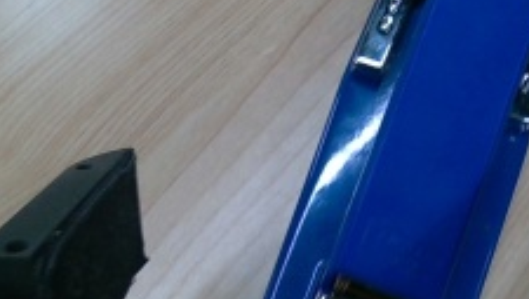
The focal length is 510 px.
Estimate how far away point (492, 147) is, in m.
0.11
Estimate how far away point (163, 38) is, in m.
0.17
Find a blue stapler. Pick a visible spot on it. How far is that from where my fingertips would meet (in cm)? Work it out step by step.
Where the fingertips would meet: at (332, 178), depth ≈ 11.2 cm
Blue stapler: at (372, 297), depth ≈ 11.3 cm
Ahead = object depth − fingertip depth = 11.3 − 11.2 = 0.1 cm
Right of the fingertips ≈ 0.9 cm
Down from the fingertips ≈ 2.6 cm
Total distance = √(ahead² + right² + down²) = √(0.1² + 0.9² + 2.6²) = 2.8 cm
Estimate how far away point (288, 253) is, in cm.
13.5
